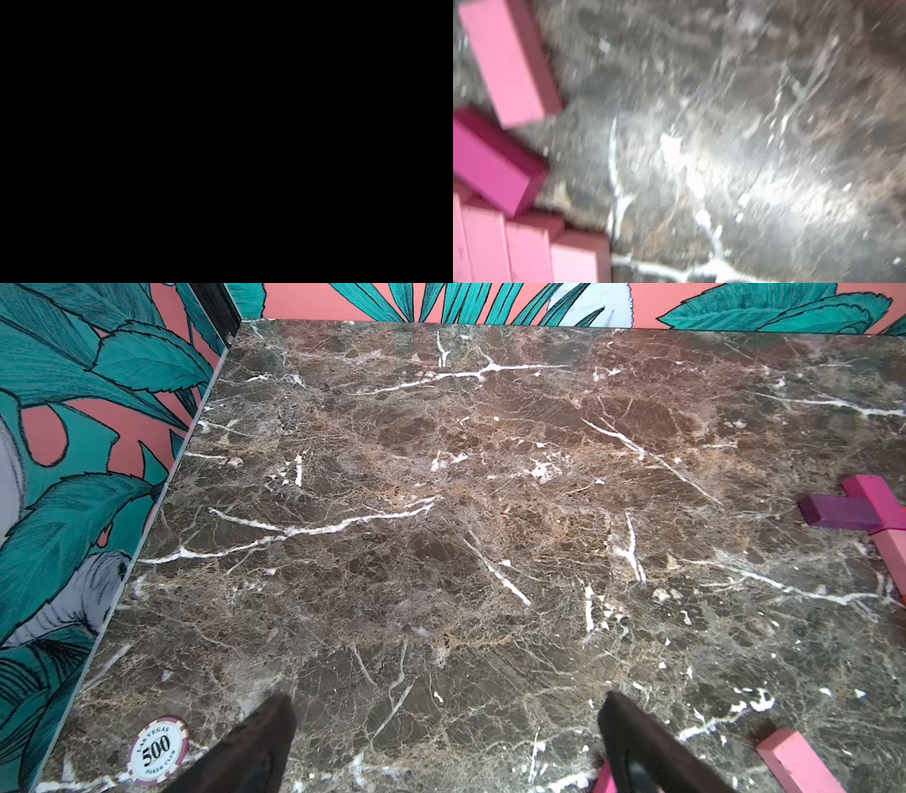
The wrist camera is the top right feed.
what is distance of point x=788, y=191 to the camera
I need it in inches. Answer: 7.6 inches
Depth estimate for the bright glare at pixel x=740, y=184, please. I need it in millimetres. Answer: 204 millimetres
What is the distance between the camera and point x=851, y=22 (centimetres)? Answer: 15.7 centimetres
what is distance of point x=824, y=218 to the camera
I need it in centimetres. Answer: 19.0 centimetres
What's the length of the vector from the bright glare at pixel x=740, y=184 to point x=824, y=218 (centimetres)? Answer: 4.8 centimetres
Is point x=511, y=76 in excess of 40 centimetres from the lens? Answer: No
